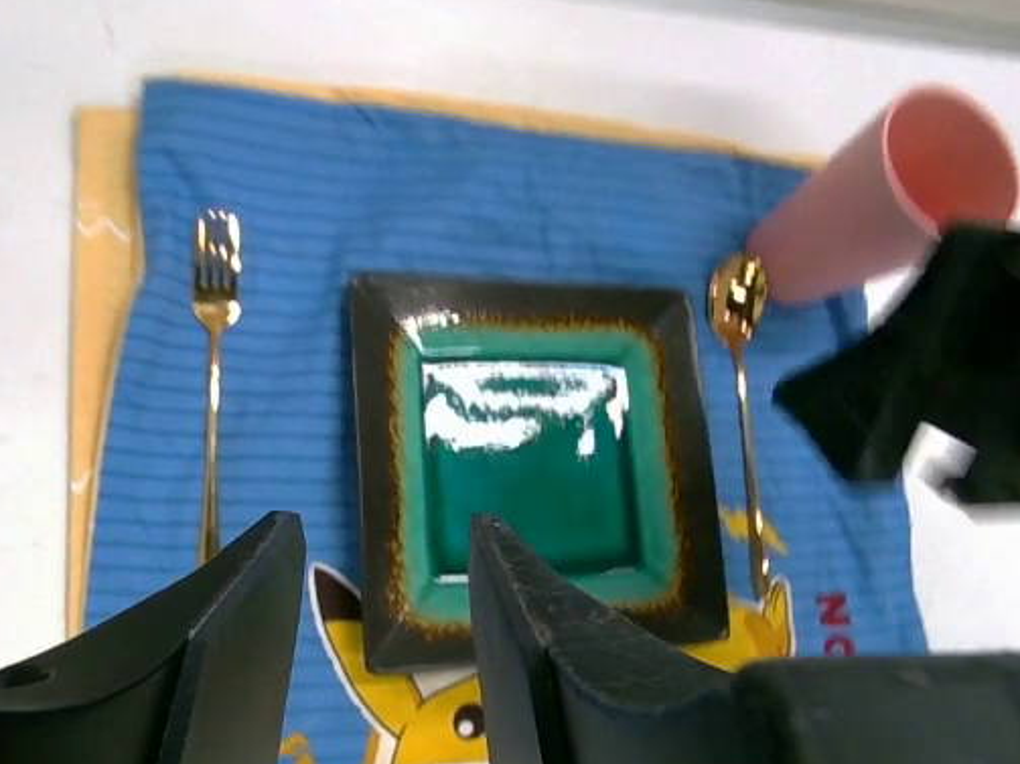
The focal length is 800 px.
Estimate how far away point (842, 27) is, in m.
0.581
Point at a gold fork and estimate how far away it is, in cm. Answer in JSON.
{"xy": [217, 266], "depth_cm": 41.9}
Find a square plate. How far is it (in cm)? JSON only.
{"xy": [538, 408], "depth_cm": 44.5}
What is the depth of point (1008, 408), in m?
0.270
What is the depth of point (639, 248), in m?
0.479
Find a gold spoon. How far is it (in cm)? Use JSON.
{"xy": [737, 288], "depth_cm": 48.6}
